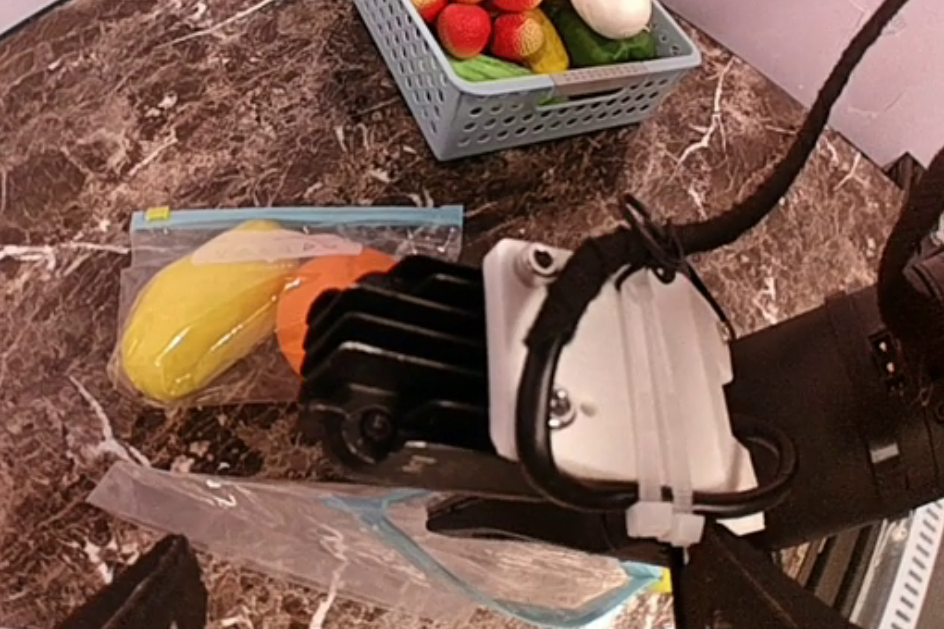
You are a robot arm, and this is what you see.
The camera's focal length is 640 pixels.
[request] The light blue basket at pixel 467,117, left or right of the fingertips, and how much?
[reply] Right: 1.8 cm.
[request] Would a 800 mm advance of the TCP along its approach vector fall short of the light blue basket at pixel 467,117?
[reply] No.
